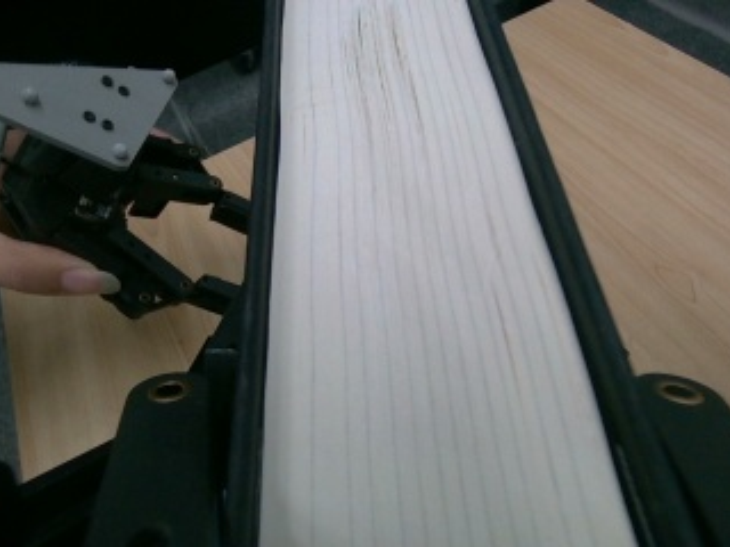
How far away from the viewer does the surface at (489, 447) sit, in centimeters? 6.6 centimeters
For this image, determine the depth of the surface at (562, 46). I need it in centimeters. 46.5 centimeters
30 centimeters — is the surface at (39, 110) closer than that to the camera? Yes
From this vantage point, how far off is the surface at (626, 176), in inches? 14.6 inches
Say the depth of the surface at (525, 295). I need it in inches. 3.0 inches
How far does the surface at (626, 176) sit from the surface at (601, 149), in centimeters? 3.2 centimeters
